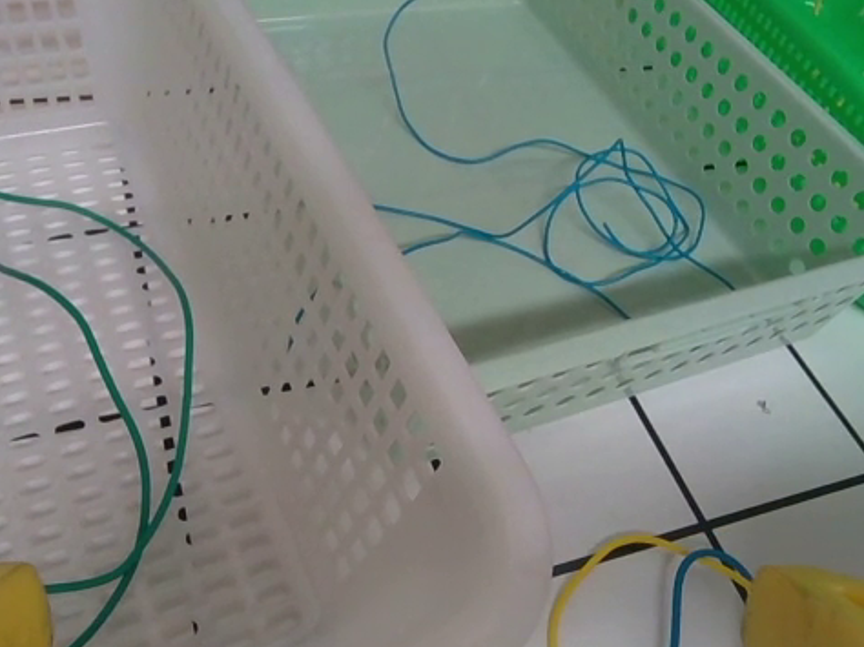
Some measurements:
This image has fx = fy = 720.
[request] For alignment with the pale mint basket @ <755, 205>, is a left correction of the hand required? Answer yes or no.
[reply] No.
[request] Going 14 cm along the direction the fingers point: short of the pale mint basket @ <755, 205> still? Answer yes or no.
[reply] Yes.
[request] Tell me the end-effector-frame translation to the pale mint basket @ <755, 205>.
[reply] Right 19.0 cm, down 3.3 cm, forward 30.0 cm.
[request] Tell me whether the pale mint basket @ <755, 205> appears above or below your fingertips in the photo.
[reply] Above.
